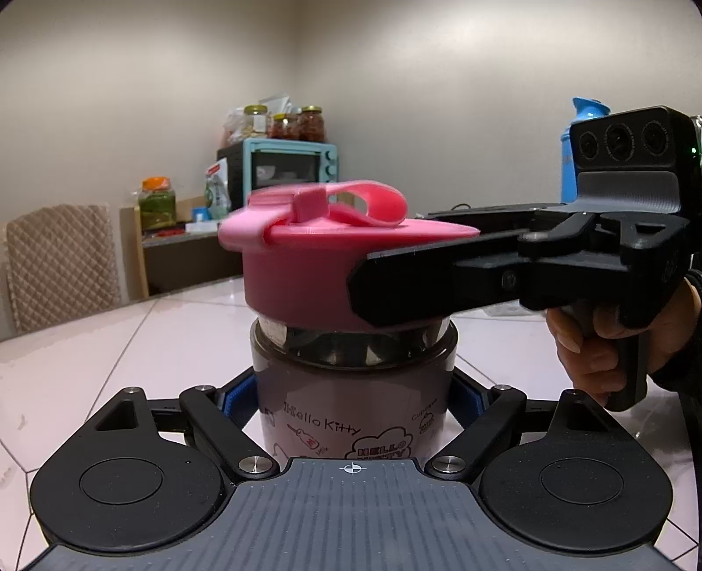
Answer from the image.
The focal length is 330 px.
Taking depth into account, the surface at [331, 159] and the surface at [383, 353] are 132.6 cm apart.
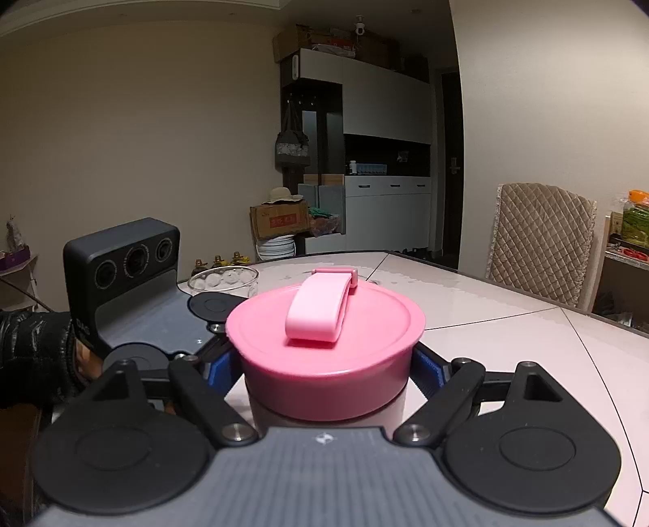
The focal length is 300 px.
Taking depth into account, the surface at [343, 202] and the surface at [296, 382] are 241.6 cm apart.
